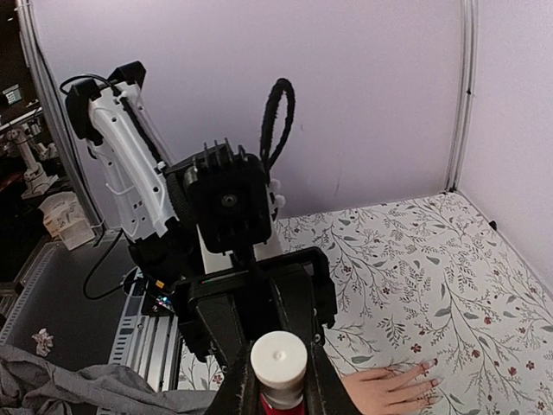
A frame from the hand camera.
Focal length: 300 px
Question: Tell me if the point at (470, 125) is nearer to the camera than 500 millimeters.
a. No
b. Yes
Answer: a

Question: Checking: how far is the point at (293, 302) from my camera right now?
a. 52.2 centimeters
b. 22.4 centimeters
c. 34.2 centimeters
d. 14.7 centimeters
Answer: d

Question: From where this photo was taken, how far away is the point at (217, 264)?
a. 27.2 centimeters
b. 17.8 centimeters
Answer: b

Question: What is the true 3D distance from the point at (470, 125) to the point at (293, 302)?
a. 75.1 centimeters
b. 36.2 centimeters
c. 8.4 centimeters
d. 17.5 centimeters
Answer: a

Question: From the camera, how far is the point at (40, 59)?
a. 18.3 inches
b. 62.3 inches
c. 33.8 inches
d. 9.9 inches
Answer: a

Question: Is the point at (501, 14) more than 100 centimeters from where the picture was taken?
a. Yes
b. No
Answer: b

